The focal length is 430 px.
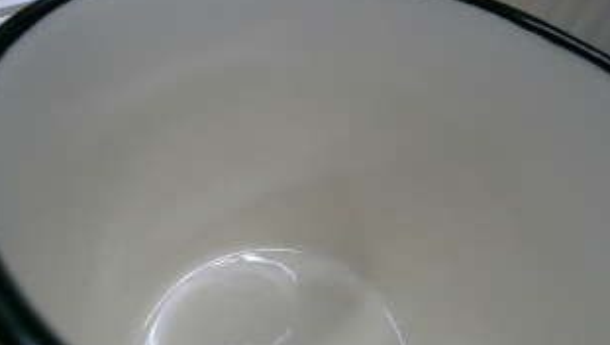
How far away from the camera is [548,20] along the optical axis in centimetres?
11.9

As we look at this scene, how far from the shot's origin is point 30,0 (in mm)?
248

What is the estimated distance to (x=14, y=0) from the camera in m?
0.244

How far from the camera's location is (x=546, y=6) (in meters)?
0.118
